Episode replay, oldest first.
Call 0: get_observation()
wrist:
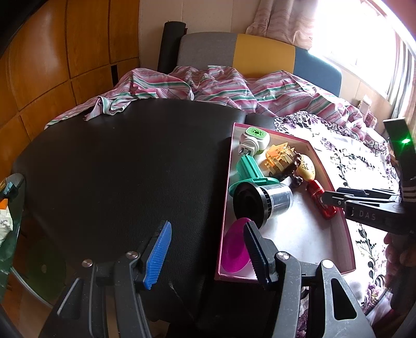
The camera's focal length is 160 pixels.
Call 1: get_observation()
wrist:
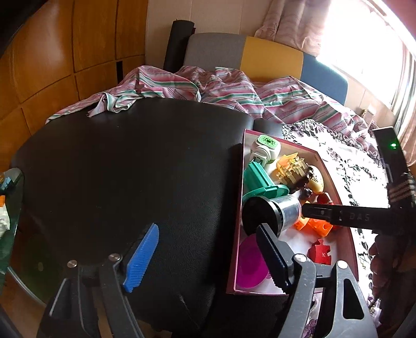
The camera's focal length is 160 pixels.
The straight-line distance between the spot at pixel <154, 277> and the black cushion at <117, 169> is 0.20 m.
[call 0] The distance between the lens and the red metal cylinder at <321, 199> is 0.18 m.
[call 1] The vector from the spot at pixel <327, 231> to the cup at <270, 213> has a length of 0.11 m.
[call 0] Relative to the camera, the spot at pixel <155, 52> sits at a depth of 1.01 m.
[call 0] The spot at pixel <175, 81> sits 0.57 m from the camera.
